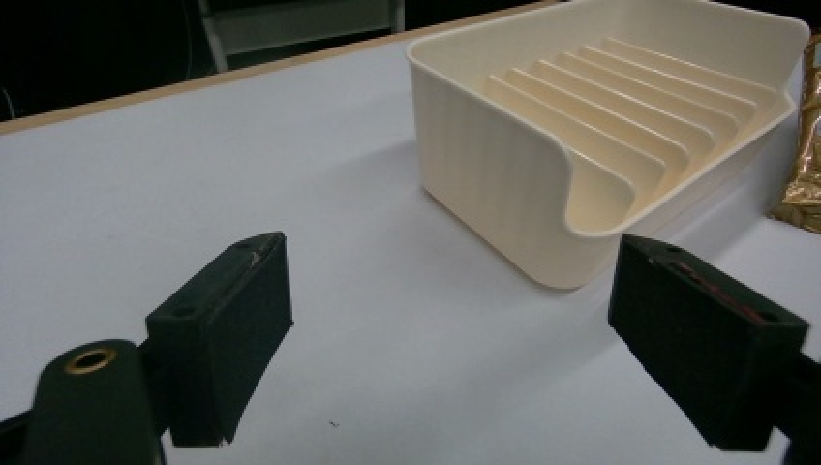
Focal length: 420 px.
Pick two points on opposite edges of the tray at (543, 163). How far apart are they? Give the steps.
Actual span ≈ 21.5 cm
Edges: (421, 161), (783, 120)
Span in pixels = √((783 − 421)² + (161 − 120)²) = 364 px
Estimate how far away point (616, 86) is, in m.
0.272
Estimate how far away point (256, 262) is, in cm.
8.3
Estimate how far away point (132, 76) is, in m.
1.449
